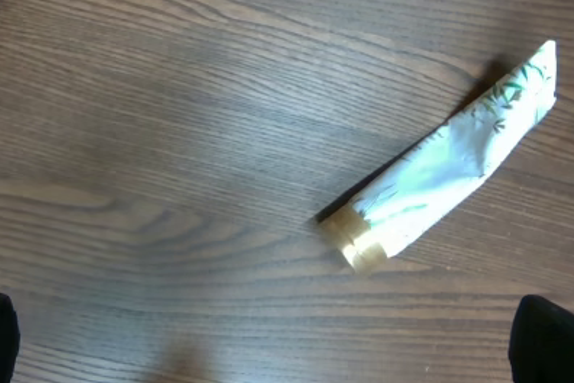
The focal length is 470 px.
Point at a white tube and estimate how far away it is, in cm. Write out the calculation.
Position in the image: (450, 163)
Edge pixels: (342, 253), (556, 75)
Apparent span = sqrt((556 - 342)^2 + (253 - 75)^2) = 278 px
True span: about 19.7 cm
Distance = focal length * true span / apparent span = 470 * 19.7 / 278 = 33.3 cm
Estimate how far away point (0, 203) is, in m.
0.337
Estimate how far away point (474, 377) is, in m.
0.376
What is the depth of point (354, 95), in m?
0.357
